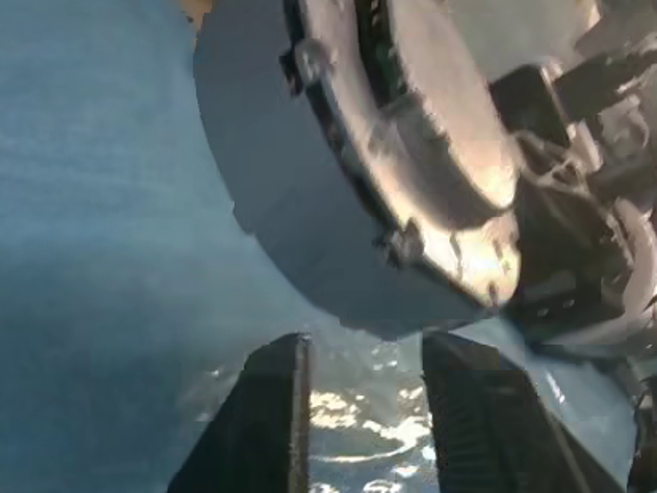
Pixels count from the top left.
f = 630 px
Q: Give me the range from the camera to the surface at (55,412).
1: 4cm 2: 18cm 3: 9cm 4: 37cm
A: 2: 18cm
Q: How far into the scene is the surface at (114,418), counting from the camera?
1: 9cm 2: 19cm
A: 2: 19cm
Q: what depth is the surface at (346,361) at
1: 53cm 2: 138cm 3: 33cm 4: 85cm
A: 3: 33cm
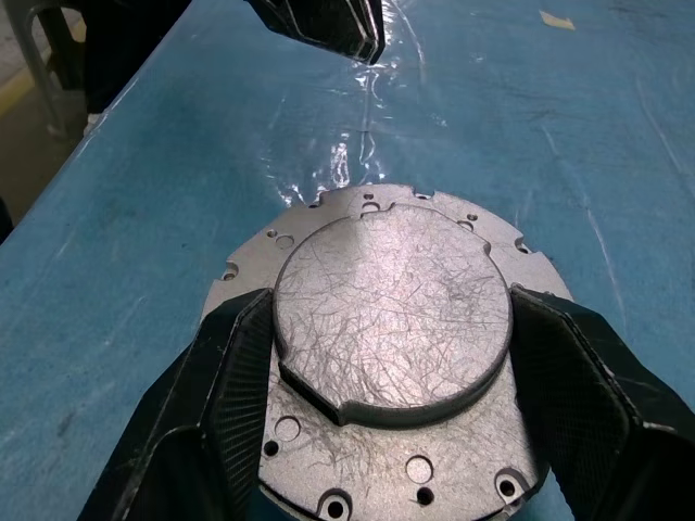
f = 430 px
Q: Give me the range from the camera to the surface at (115,364).
1: 13cm 2: 19cm
A: 1: 13cm
Q: How far into the scene is the surface at (374,123), counting from the camera?
1: 41cm 2: 72cm 3: 23cm 4: 13cm
A: 3: 23cm
Q: what depth is the surface at (190,131) at
1: 3cm 2: 12cm 3: 6cm 4: 21cm
A: 4: 21cm
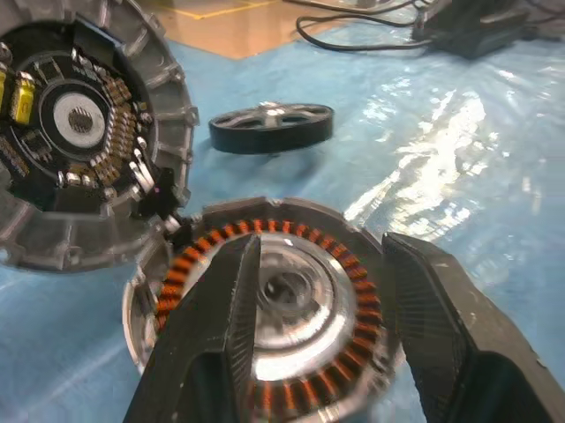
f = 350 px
Q: Give me the range from the camera to the surface at (539,198).
1: 11cm 2: 23cm
A: 2: 23cm
Q: How far into the scene is the surface at (410,160), counting from the camera?
1: 88cm 2: 38cm 3: 25cm 4: 58cm
A: 3: 25cm
Q: what depth is the surface at (283,85) at
1: 17cm 2: 4cm 3: 9cm 4: 34cm
A: 4: 34cm
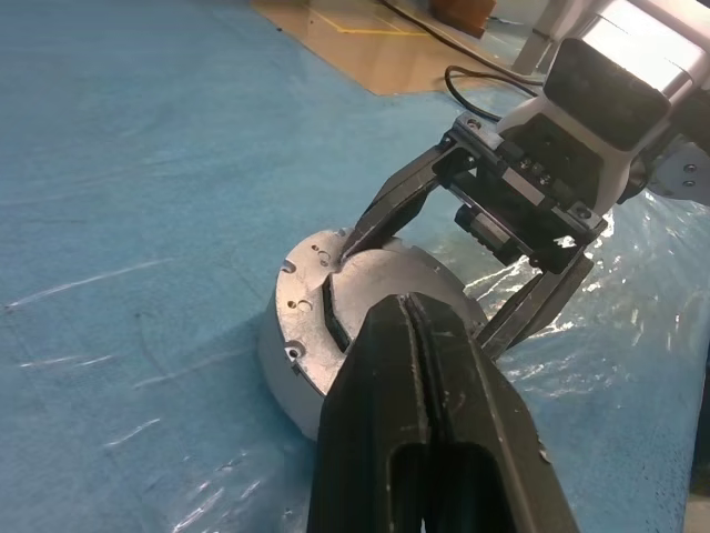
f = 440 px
Q: Give me the range from the camera to the surface at (657,73).
1: 13cm 2: 50cm 3: 20cm 4: 32cm
A: 1: 13cm
Q: How far into the scene is the surface at (687,262), counting from the camera?
1: 173cm 2: 40cm 3: 83cm 4: 19cm
A: 2: 40cm
Q: what depth is the surface at (454,301) at
1: 18cm 2: 36cm
A: 1: 18cm
